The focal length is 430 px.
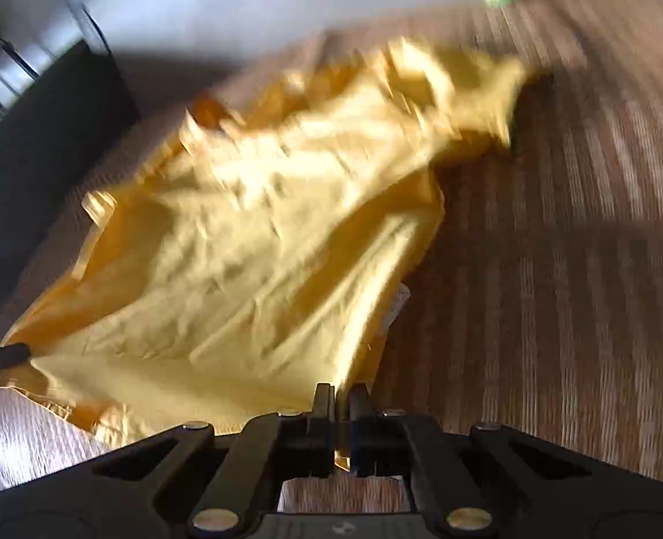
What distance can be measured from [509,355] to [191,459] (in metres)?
0.18

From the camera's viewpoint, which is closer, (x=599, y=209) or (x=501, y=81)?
(x=599, y=209)

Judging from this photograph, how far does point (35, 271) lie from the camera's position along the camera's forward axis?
0.62m

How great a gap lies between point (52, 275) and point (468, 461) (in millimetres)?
668

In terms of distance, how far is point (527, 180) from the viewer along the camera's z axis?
0.880ft

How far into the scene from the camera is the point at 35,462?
1.151 ft

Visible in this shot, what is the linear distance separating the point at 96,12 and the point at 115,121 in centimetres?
24.7

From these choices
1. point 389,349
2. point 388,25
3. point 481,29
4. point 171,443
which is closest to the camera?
point 171,443

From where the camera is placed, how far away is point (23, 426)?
39.3cm

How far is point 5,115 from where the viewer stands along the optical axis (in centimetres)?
62.2

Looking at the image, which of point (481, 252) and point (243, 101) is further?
point (243, 101)

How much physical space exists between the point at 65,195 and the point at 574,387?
2.818 ft

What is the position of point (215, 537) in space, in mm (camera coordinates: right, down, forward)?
(-16, 37, 50)

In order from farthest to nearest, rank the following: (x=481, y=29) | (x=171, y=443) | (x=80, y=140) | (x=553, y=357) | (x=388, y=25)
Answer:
(x=80, y=140) → (x=388, y=25) → (x=481, y=29) → (x=553, y=357) → (x=171, y=443)

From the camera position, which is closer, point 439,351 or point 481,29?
point 439,351

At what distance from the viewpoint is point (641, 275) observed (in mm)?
196

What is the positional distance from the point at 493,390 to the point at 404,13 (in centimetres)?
55.1

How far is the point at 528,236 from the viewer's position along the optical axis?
24.6 cm

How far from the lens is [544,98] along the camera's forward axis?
0.31 metres

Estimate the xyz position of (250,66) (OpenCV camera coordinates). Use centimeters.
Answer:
(-13.7, -34.5, 67.1)

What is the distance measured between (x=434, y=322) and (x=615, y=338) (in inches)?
4.08

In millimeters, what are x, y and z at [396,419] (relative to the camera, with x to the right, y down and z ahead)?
(15, 35, 96)

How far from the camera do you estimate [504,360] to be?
0.21 m
